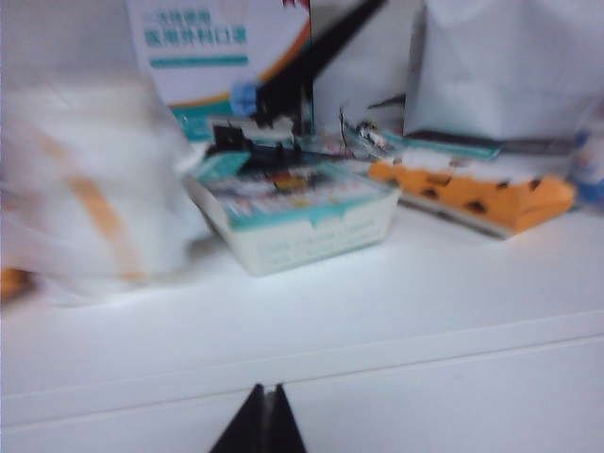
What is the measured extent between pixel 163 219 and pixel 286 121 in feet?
0.878

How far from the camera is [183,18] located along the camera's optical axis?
1.870 feet

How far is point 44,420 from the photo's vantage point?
20.4 centimetres

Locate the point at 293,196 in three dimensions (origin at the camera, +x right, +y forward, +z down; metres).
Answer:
(-0.012, 0.296, -0.021)

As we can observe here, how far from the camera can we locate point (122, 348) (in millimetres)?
222

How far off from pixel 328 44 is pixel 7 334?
1.201 ft

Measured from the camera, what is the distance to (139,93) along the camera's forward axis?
238 millimetres

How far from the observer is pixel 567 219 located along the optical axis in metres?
0.352

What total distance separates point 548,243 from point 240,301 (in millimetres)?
226

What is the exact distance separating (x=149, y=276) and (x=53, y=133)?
3.93 inches

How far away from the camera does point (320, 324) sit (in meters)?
0.237

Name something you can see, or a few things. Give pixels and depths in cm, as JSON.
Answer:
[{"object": "orange packet", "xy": [471, 193], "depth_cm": 32.4}, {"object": "teal-trimmed box", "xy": [302, 212], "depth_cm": 27.4}, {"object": "blurry white bag", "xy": [85, 190], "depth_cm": 23.1}]

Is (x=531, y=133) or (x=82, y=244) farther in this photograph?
(x=531, y=133)

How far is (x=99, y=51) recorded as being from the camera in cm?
58.4

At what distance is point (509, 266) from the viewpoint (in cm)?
28.6

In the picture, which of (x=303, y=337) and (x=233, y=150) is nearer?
(x=303, y=337)

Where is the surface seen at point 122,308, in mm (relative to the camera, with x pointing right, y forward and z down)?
(-110, 253, 47)
